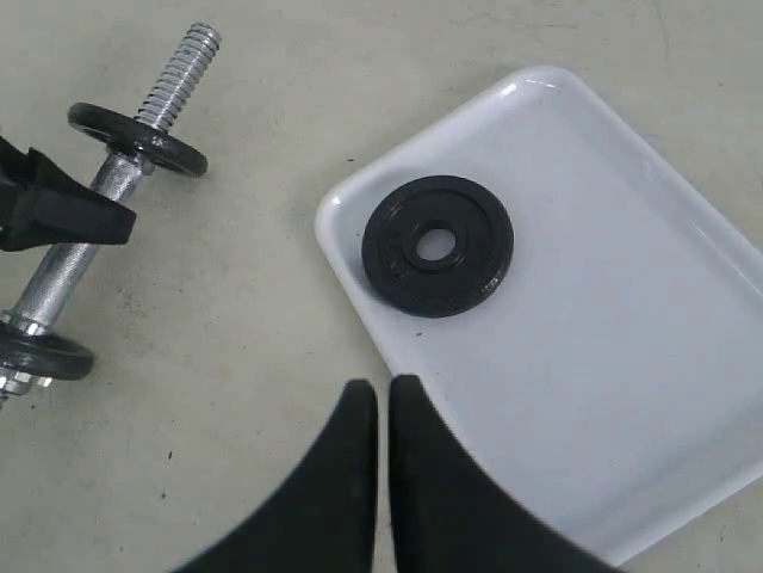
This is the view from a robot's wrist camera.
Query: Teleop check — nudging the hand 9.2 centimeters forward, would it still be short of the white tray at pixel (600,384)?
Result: yes
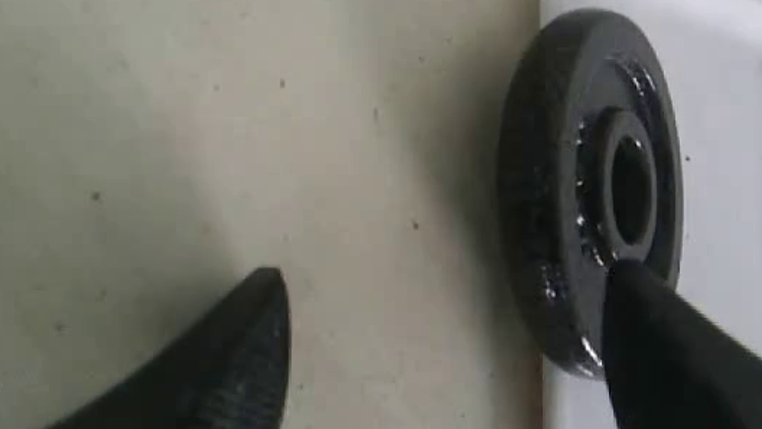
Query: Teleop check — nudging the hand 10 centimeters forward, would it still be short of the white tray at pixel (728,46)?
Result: yes
